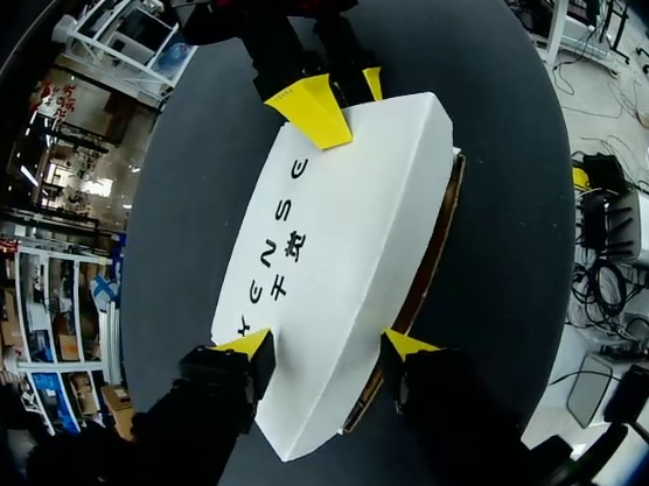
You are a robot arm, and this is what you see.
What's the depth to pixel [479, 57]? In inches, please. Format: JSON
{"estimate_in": 5.9}

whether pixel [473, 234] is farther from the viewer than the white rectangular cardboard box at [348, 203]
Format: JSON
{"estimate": true}

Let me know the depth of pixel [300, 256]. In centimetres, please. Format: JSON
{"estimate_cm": 12.3}

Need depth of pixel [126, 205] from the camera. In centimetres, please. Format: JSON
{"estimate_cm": 237.0}

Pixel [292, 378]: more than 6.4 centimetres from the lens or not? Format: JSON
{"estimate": true}

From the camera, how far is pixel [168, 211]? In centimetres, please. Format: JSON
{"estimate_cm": 32.5}

